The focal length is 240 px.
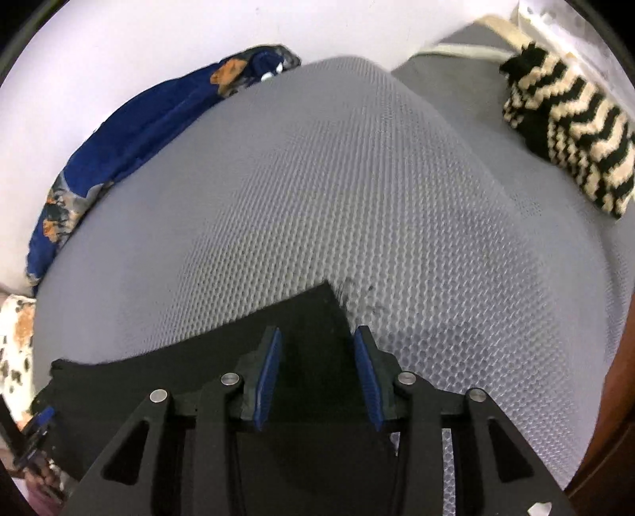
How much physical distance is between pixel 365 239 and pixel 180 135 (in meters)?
0.36

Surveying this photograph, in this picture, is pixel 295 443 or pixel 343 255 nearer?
pixel 295 443

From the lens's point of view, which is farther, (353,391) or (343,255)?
(343,255)

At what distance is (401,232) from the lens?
0.15m

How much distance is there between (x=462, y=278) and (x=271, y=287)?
4.86 inches

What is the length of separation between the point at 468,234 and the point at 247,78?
0.39 metres

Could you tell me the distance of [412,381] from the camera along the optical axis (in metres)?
0.08

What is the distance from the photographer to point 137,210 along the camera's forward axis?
0.872 feet

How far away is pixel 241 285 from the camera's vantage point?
169 mm

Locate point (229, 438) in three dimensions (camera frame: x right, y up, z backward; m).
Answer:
(-0.025, -0.048, -0.054)

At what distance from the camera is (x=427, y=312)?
0.423 ft

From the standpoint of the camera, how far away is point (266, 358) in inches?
3.70

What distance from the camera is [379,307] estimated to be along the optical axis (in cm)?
13.8

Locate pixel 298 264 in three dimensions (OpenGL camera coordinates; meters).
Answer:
(-0.013, 0.004, -0.163)

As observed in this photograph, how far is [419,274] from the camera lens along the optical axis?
13.9 centimetres

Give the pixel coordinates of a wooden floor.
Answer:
(619,436)

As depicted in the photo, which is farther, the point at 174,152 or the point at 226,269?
the point at 174,152

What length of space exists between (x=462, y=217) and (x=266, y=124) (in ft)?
0.76
